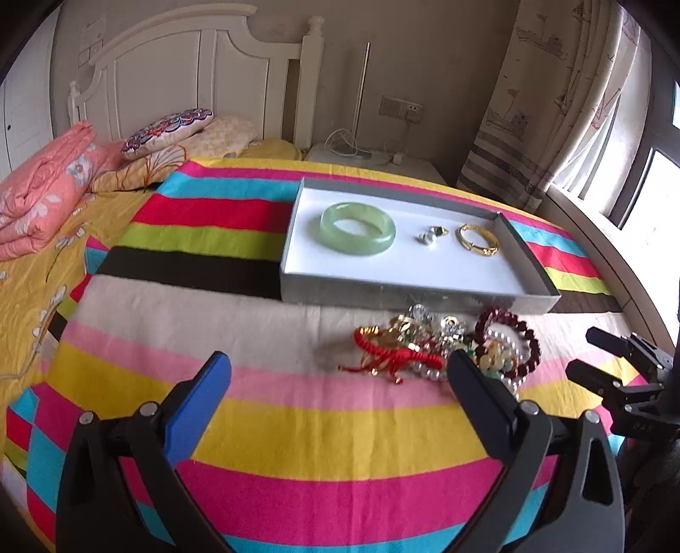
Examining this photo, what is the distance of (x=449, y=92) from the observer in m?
0.80

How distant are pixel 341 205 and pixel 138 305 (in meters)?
0.23

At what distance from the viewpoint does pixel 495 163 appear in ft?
2.25

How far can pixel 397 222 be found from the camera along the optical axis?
0.31 m

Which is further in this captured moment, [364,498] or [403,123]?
[403,123]

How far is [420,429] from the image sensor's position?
0.14 m

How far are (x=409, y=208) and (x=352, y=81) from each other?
32.97 inches

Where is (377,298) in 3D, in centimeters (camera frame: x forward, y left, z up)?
(19.8, -2.9, -1.4)

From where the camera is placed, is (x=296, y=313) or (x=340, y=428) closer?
(x=340, y=428)

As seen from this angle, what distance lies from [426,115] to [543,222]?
711 millimetres

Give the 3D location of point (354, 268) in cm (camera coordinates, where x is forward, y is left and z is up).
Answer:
(23.8, -1.4, 1.1)

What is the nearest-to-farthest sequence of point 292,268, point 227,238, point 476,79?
point 292,268 < point 227,238 < point 476,79

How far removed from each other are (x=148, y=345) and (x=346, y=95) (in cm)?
106.2

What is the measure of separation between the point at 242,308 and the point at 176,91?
120.6 cm

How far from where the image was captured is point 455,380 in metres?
0.10

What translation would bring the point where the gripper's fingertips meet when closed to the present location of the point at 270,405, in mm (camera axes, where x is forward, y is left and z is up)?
(15, 42, -42)

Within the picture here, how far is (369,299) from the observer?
19.9 cm

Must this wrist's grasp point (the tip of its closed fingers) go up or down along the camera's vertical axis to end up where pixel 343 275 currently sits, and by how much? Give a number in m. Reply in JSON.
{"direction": "up", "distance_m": 0.039}

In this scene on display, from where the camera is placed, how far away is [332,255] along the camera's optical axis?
24.7 cm

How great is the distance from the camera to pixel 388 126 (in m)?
0.93

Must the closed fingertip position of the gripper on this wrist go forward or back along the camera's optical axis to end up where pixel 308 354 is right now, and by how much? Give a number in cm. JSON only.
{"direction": "forward", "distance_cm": 4.4}

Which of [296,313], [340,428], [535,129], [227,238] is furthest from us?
[535,129]

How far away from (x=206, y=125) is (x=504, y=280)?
101.3cm

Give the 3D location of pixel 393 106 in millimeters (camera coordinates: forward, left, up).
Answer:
(873, -219, 699)

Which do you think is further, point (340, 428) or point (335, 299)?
point (335, 299)

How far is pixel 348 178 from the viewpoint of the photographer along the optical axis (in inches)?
15.27

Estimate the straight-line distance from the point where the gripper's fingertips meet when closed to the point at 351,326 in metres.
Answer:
0.07
